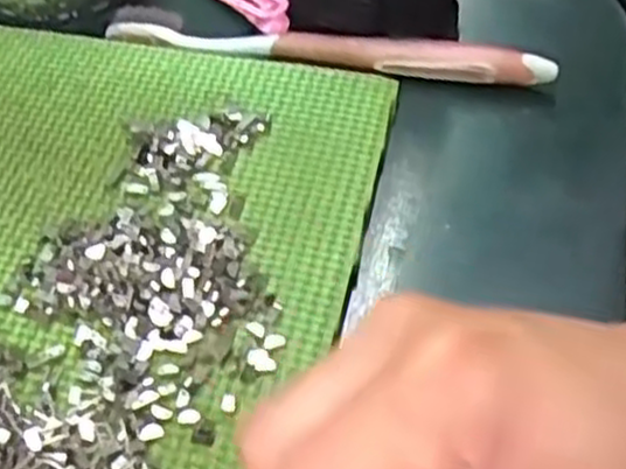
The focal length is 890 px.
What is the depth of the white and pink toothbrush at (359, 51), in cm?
36.7
